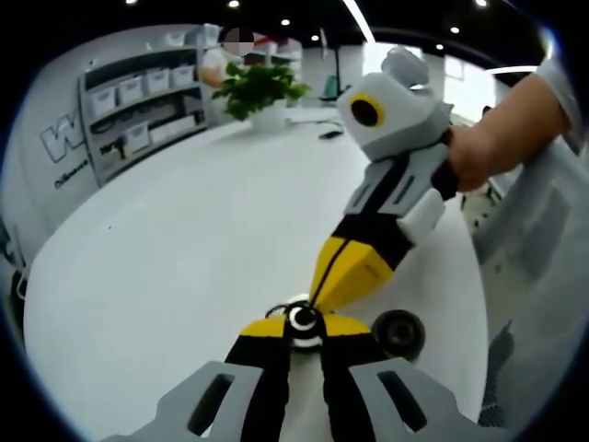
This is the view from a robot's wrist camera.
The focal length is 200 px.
| the small metal wheel at column 303, row 319 z distance from camera | 0.123 m |
| the surface at column 152, row 326 or the surface at column 289, row 180 farther away | The surface at column 289, row 180 |
| depth of the surface at column 359, row 295 | 0.104 m |
| viewer distance to the surface at column 303, row 125 | 0.767 m |
| the surface at column 319, row 262 depth (from camera) | 0.131 m |
